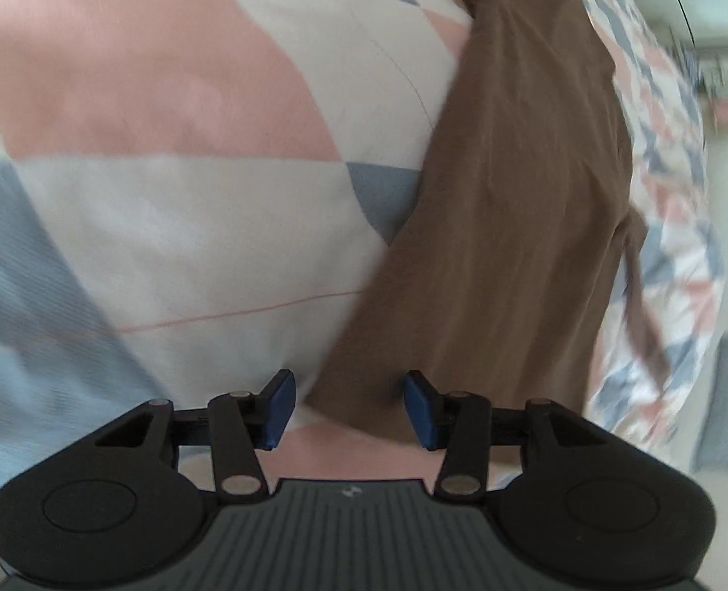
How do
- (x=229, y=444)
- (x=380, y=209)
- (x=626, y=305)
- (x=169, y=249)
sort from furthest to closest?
(x=626, y=305)
(x=380, y=209)
(x=169, y=249)
(x=229, y=444)

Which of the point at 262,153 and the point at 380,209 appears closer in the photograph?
the point at 262,153

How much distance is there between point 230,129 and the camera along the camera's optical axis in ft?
0.34

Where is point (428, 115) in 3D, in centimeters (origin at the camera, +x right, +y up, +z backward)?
(3.0, 8.2, -15.4)

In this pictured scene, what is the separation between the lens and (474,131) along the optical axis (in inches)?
6.25

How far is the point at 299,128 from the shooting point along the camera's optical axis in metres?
0.12

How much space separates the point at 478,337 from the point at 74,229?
0.17 m

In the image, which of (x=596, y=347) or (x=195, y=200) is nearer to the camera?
(x=195, y=200)

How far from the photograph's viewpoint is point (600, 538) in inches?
1.58

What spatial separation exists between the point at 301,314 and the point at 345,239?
0.104ft

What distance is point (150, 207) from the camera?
90 millimetres

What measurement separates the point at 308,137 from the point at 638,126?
0.64 meters

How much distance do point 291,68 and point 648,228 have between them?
0.59 metres

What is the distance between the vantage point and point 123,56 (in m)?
0.08

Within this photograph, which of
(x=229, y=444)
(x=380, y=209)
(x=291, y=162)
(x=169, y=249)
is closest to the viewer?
(x=229, y=444)

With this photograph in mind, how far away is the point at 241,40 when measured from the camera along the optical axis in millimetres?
101

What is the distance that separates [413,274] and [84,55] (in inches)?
5.63

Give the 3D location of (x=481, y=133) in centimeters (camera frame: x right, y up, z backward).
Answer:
(5.7, 7.7, -16.1)

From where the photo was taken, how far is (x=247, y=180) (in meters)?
0.11

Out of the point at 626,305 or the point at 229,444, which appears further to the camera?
the point at 626,305

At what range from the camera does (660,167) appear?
0.56 m

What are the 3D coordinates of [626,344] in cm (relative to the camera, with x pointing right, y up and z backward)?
(38.2, -7.3, -44.0)

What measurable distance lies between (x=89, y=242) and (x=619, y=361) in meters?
0.57
